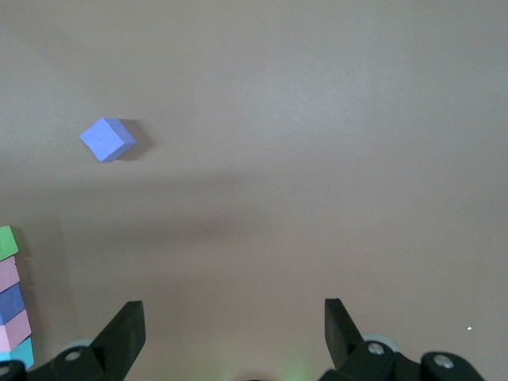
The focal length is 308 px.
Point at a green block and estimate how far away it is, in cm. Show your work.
Position in the image: (8, 243)
Opposite edges: (9, 225), (9, 256)
Apparent size = 256 - 225 = 31 px
Real size ≈ 6.5 cm
Depth = focal length · real size / apparent size = 308 · 6.5 / 31 = 64.6 cm
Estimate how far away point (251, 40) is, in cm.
57.5
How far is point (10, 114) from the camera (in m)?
0.60
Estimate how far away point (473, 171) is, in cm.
61.5
